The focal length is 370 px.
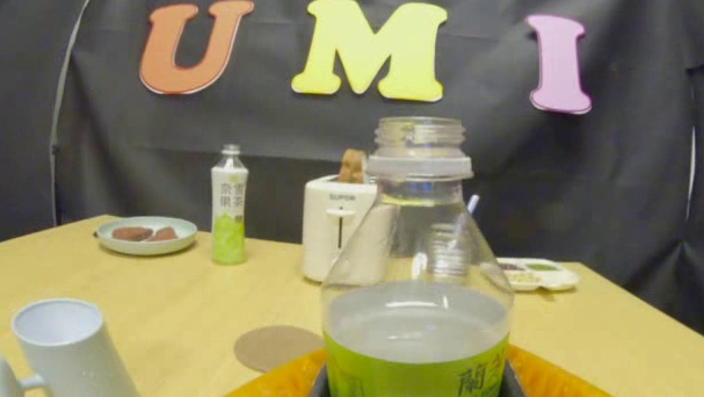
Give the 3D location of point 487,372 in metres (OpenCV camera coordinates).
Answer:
(0.038, 0.059, 0.094)

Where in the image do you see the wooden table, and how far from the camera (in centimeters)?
(662,354), 26.7 centimeters

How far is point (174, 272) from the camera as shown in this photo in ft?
1.693

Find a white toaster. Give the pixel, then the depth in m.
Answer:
[334, 224], 0.509 m

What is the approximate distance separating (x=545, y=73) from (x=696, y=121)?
0.479m

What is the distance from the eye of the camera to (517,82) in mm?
749

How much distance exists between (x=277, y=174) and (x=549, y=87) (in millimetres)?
656

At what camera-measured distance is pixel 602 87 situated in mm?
728

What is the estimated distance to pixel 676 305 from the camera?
2.239 ft

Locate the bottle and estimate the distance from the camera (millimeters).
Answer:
(415,331), 91 millimeters

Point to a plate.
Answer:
[146, 235]

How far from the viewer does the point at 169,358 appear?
28.8 centimetres

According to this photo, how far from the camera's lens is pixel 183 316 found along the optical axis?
1.246ft

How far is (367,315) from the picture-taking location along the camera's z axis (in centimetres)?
9.6

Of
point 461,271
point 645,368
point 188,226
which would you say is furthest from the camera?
point 188,226

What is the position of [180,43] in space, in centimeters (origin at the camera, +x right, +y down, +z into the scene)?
(-46.1, -44.6, 80.9)

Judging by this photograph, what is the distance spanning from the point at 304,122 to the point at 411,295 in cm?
74.6

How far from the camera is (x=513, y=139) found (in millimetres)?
757

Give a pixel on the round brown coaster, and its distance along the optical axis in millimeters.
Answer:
[276, 346], 339 millimeters

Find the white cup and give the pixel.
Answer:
(72, 365)

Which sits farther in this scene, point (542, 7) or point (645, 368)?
point (542, 7)

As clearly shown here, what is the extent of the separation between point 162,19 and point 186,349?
94.5 centimetres

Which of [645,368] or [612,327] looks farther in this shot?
[612,327]
